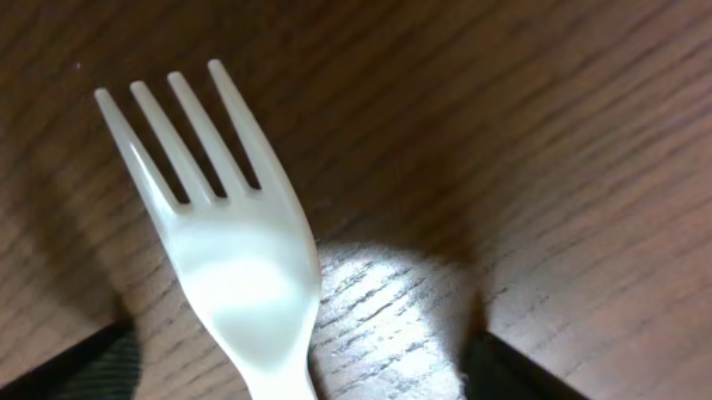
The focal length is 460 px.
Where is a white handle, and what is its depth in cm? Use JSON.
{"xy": [284, 397], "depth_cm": 9.7}
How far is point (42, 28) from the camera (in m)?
0.068
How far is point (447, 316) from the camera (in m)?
0.090
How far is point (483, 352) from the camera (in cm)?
8.6
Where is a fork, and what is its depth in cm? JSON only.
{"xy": [238, 242], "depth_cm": 8.0}
